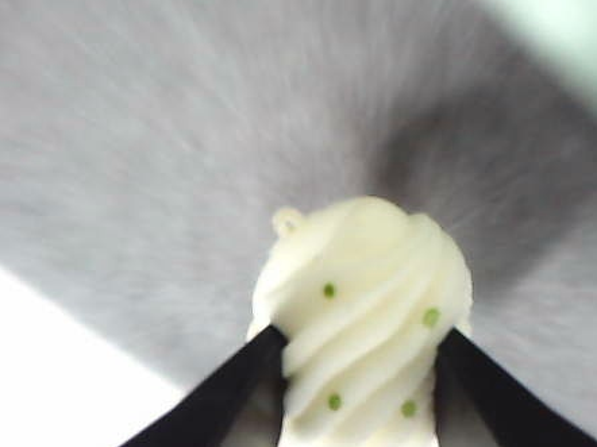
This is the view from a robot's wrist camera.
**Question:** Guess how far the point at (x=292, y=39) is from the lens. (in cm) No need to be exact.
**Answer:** 15

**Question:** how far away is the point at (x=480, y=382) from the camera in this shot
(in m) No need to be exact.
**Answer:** 0.09

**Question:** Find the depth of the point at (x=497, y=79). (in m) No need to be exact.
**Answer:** 0.14

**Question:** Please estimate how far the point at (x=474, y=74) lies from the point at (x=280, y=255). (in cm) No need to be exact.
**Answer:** 7

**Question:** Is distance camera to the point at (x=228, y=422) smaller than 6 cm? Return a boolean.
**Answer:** false

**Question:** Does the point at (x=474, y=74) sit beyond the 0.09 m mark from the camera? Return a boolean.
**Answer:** true

